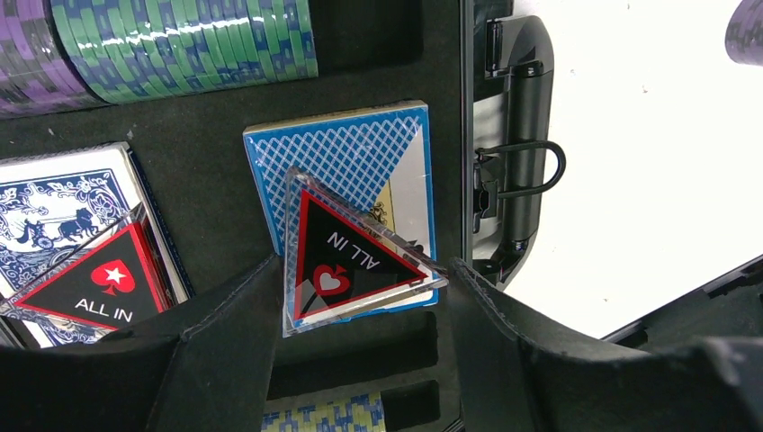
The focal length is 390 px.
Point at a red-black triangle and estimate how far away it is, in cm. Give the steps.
Position in the image: (351, 267)
Edge pixels: (297, 254), (406, 260)
Apparent span = √((406 − 297)² + (260 − 254)²) = 109 px
Actual span ≈ 4.0 cm
Distance from the camera = focal length × actual span / apparent span = 390 × 4.0 / 109 = 14.3 cm
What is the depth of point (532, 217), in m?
0.214
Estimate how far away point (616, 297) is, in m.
0.284
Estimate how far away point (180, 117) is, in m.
0.133
